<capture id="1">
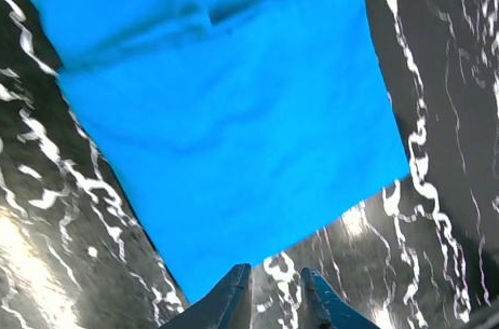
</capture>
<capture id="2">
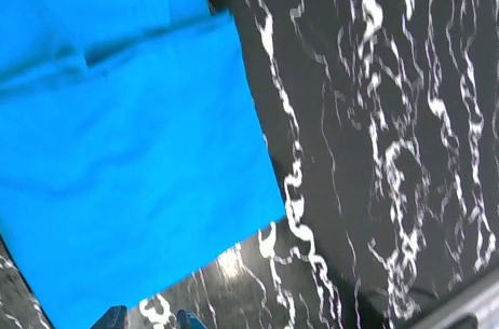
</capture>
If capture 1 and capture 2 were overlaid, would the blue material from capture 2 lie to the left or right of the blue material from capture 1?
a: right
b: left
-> b
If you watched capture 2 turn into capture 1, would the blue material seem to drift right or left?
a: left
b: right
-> b
